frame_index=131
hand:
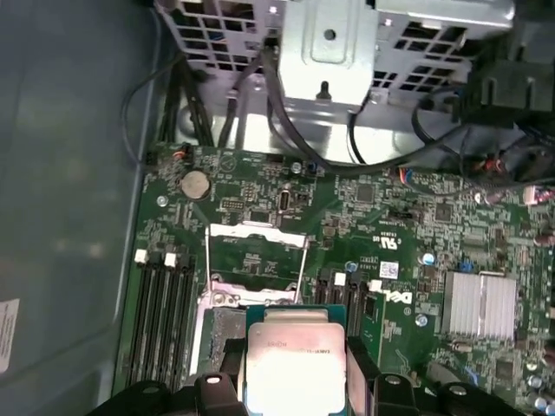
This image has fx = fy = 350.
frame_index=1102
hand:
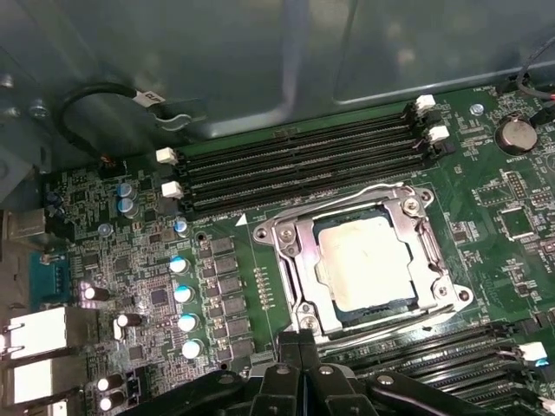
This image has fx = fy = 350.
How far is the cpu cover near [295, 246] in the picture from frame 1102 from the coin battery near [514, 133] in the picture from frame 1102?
roughly 5.7 in
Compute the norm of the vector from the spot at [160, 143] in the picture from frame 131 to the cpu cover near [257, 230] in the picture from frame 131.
roughly 3.8 in
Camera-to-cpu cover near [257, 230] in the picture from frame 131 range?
roughly 9.8 in
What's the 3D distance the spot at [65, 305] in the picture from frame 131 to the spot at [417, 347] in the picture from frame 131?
roughly 8.8 in
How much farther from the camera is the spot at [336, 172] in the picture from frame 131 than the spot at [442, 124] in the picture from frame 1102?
1.9 in
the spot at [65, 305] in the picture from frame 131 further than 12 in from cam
no
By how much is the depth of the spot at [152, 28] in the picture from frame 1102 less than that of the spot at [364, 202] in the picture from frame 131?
4.8 in
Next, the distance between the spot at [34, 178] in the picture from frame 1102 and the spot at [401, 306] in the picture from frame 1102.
roughly 8.1 in
